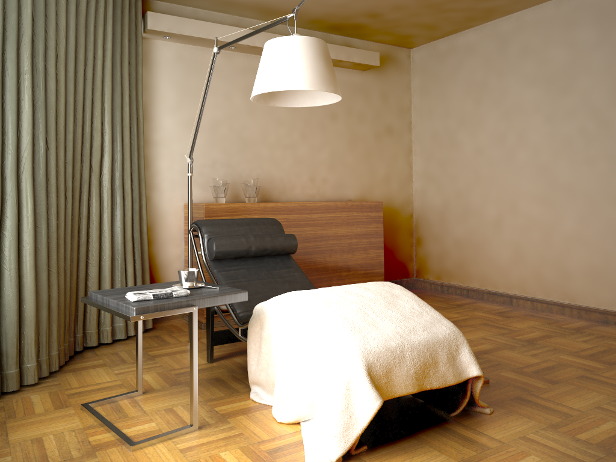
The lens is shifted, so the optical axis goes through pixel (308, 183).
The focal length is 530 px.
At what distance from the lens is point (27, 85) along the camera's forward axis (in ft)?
8.79

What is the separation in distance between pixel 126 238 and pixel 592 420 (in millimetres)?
2830

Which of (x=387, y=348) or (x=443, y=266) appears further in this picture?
(x=443, y=266)

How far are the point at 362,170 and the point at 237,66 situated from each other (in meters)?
1.57

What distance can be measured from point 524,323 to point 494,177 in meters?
1.34

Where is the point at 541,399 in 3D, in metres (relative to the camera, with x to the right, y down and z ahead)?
(1.06, 0.98, 2.40)

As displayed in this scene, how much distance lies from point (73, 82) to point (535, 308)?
3.79m

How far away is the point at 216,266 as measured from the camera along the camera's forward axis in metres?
3.08

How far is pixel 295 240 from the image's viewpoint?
3333 millimetres

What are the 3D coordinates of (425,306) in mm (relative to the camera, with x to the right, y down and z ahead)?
(520, 546, 2351)

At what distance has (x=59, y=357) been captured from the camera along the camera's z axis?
115 inches

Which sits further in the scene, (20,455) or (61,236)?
(61,236)

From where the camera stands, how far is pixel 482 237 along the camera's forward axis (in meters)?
4.77

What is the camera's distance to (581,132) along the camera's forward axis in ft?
13.1

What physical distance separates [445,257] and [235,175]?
2199mm

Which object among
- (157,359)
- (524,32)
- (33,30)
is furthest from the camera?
(524,32)

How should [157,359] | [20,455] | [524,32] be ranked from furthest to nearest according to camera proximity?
[524,32]
[157,359]
[20,455]

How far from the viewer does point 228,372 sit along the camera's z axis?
2.84 meters

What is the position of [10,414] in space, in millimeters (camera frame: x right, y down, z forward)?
(-1294, 1004, 2310)

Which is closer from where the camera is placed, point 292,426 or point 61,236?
point 292,426

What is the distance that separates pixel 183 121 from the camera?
421 centimetres

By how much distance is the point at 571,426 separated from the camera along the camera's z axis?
2121 mm

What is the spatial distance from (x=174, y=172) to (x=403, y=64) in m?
2.70
